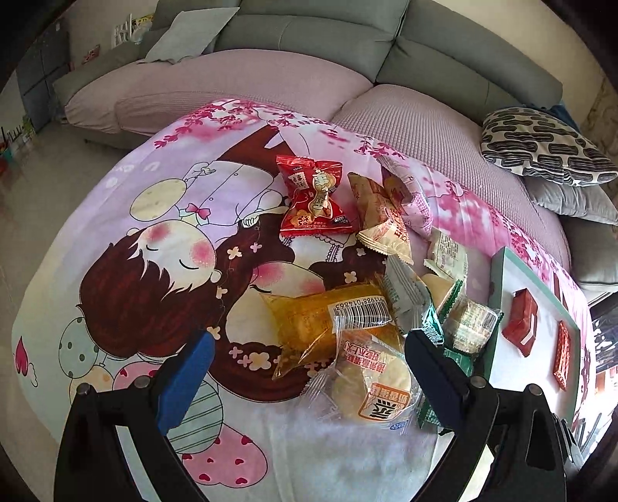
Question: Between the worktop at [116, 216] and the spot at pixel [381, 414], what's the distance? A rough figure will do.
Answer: 31 cm

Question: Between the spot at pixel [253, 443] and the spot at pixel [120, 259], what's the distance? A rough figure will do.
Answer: 20 cm

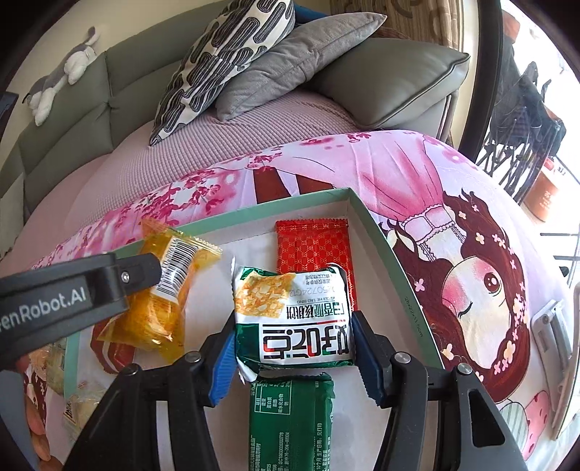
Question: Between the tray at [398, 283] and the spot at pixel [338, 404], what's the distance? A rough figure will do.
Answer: 9 cm

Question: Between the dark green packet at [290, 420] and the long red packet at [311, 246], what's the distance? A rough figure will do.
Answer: 12 cm

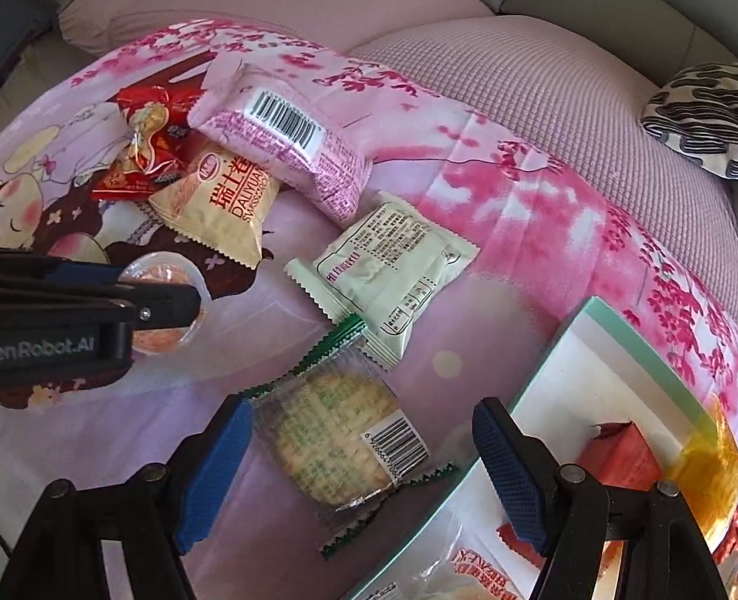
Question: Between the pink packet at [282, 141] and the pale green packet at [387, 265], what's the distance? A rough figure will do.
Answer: 7 cm

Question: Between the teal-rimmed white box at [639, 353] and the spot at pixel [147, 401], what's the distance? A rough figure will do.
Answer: 24 cm

